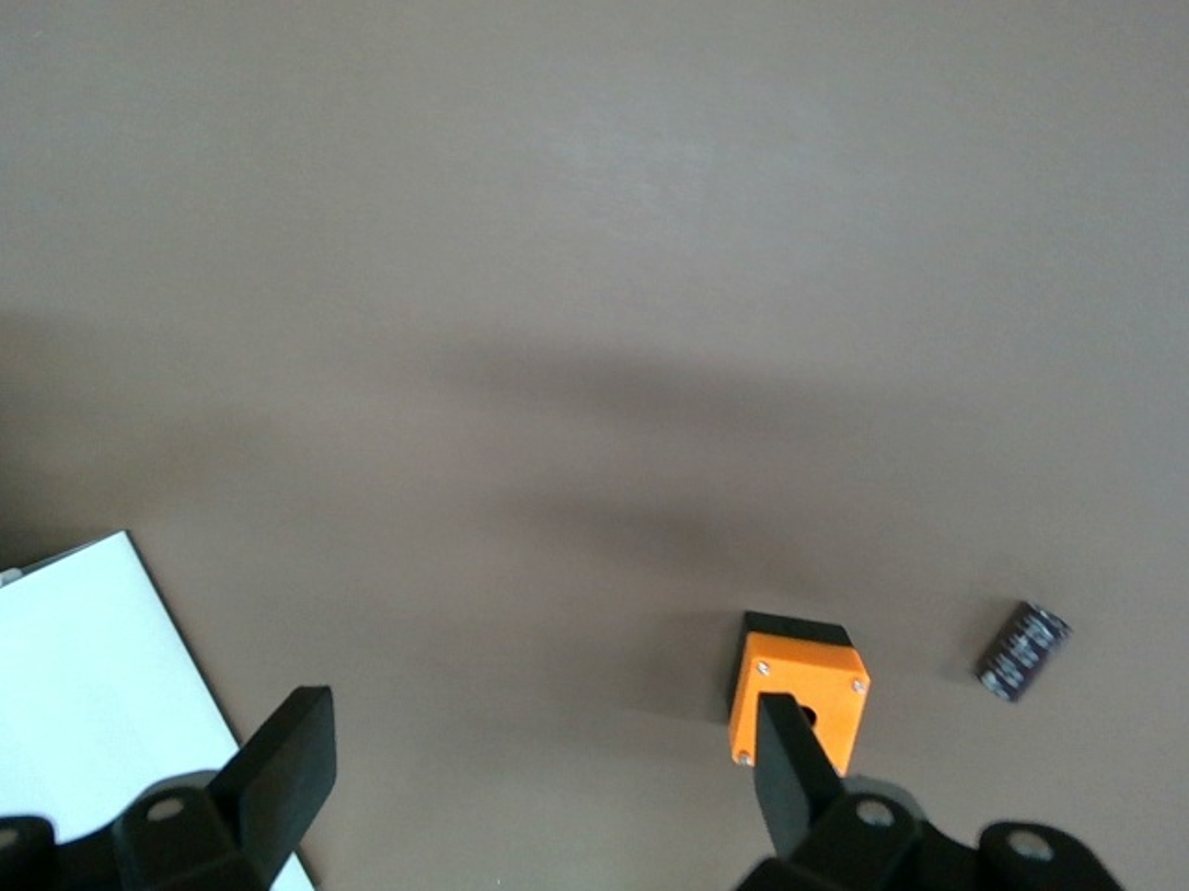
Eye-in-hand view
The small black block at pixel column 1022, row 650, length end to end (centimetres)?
roughly 6.3 cm
